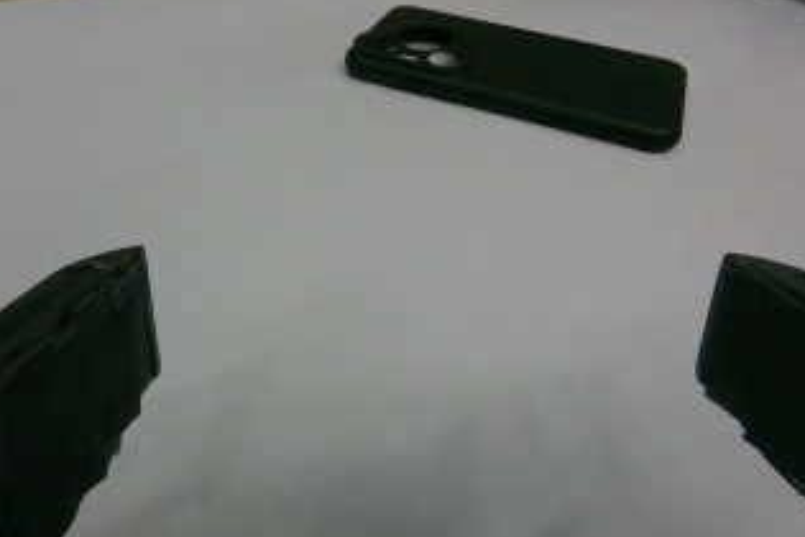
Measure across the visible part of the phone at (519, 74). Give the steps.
True size ≈ 16.4 cm
Opposite edges: (357, 38), (684, 111)
Size in the image = √((684 − 357)² + (111 − 38)²) = 335 px
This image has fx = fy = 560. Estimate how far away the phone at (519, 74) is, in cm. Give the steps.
Depth = focal length × true size ÷ size in the image = 560 × 16.4 ÷ 335 = 27.4 cm
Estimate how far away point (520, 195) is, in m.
0.225
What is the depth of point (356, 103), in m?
0.270
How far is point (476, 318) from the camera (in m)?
0.182
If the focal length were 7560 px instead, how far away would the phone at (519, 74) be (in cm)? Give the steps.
Depth = focal length × true size ÷ size in the image = 7560 × 16.4 ÷ 335 = 370.1 cm
